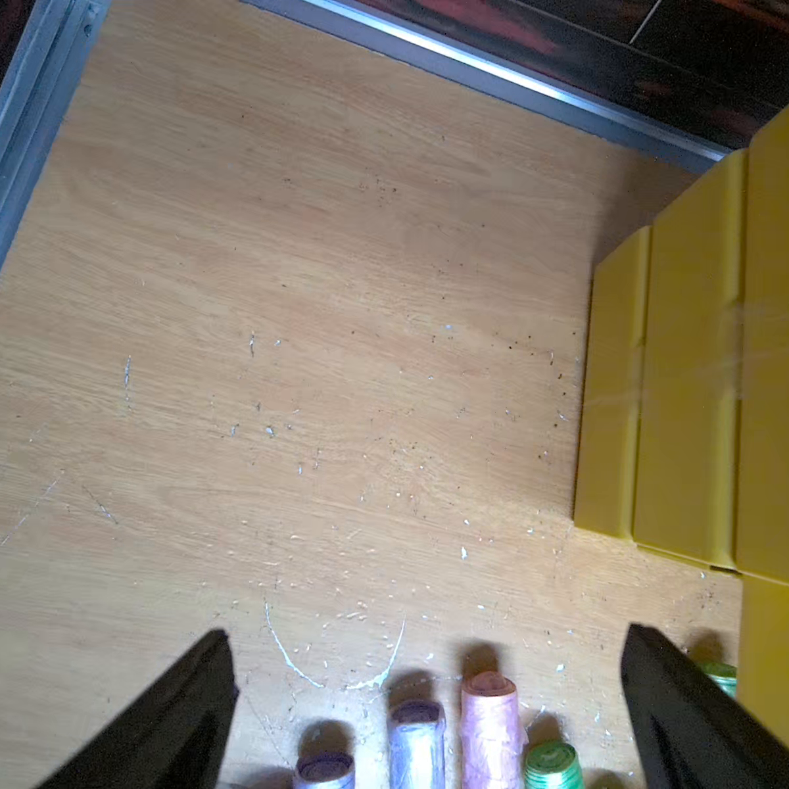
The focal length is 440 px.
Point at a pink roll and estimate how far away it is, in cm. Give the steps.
Location: (492, 735)
Edge pixels: (460, 730), (523, 730)
Size in pixels = 523 − 460 = 63 px
Physical size ≈ 4.2 cm
Depth = focal length × physical size ÷ size in pixels = 440 × 4.2 ÷ 63 = 29.3 cm
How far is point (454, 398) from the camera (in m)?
0.346
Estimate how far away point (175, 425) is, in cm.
31.0
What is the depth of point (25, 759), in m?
0.270
